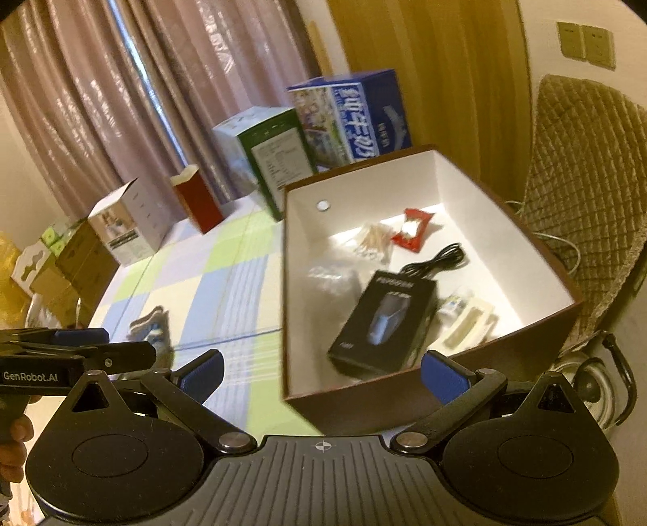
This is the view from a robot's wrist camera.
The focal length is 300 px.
What is the distance between the camera and the point at 388,425 (centimetres)? Digits only. Answer: 26
What is the distance between the camera and the point at 301,279 (centimetres)? Digits only. Answer: 35
What is the distance between the camera and the point at 183,64 (centimetres)? Digits only. Answer: 106
What is the distance between the camera and the point at 304,36 (centimetres)? Digits only. Answer: 105
